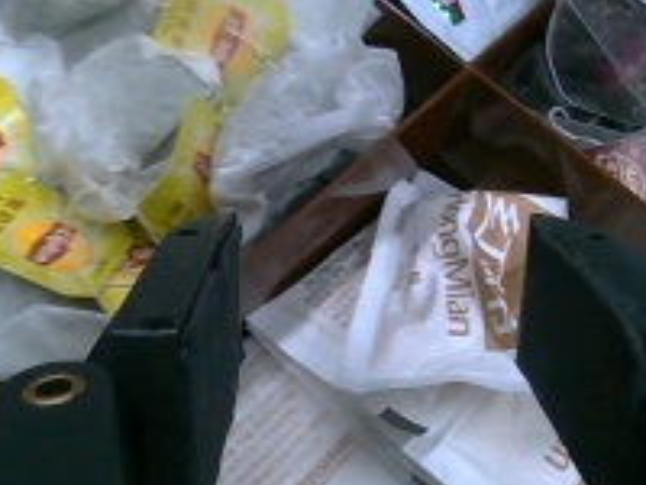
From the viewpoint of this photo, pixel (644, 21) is 17.3 cm away.
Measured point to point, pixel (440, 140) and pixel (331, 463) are 8.5 cm apart.
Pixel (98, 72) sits 14.7 cm from the camera.
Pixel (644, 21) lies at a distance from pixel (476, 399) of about 10.4 cm.
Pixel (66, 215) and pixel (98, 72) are 3.1 cm apart.
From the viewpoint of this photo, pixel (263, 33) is 16.4 cm away.
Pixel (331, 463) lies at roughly 15.1 cm from the camera.
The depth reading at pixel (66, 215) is 15.0 cm.
